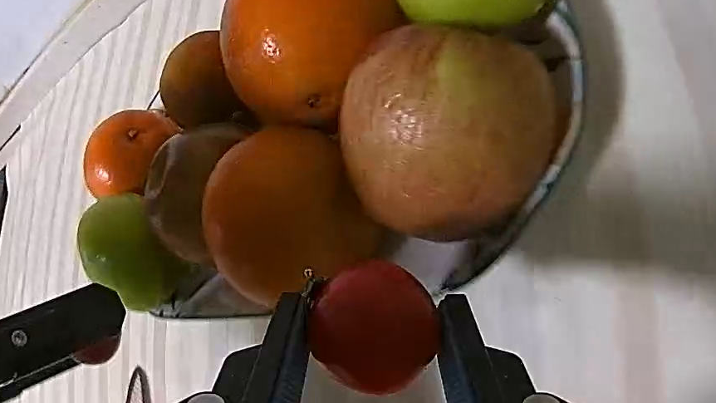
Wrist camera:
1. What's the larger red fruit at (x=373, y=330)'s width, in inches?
about 1.2 in
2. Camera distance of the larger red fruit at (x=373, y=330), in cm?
about 10.7 cm
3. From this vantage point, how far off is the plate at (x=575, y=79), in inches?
about 5.9 in
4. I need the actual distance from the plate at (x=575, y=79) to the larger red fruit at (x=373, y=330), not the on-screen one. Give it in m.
about 0.099 m
